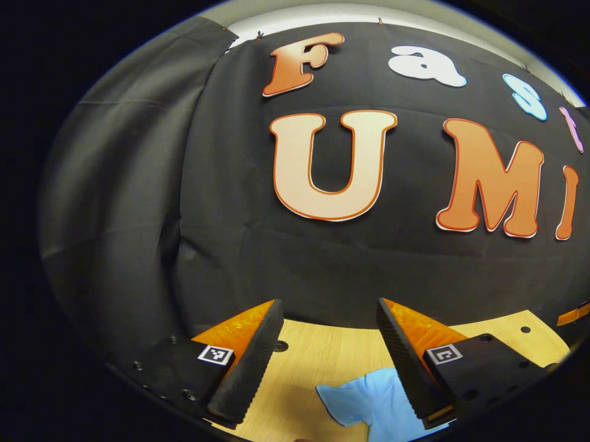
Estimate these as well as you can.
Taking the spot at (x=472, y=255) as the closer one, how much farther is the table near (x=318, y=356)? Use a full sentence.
The distance from the camera to the table near (x=318, y=356) exceeds that to the spot at (x=472, y=255) by 74 mm.

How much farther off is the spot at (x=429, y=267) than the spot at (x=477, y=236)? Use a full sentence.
In this image, the spot at (x=429, y=267) is behind the spot at (x=477, y=236) by roughly 85 mm.

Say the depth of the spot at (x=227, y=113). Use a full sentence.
Seen from the camera, the spot at (x=227, y=113) lies at a depth of 540 mm.

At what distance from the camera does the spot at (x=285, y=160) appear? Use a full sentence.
The image puts the spot at (x=285, y=160) at a depth of 512 mm.

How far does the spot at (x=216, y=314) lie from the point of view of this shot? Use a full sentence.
Along the camera's viewing axis, the spot at (x=216, y=314) is 567 mm out.

